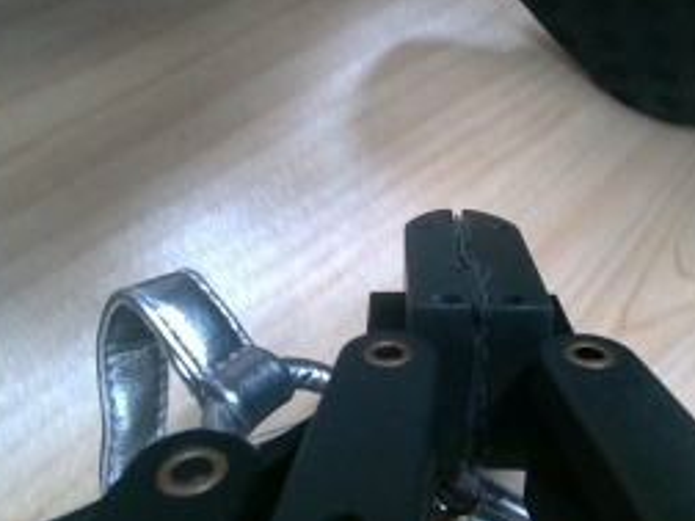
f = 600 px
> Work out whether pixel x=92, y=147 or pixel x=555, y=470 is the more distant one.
pixel x=92, y=147
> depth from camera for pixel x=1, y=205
13.4 centimeters
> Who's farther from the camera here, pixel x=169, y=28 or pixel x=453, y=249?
pixel x=169, y=28
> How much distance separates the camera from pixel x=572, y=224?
16.2 centimeters
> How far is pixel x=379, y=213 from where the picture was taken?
15.1 centimeters
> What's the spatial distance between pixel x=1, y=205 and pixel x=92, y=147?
2.2 centimeters
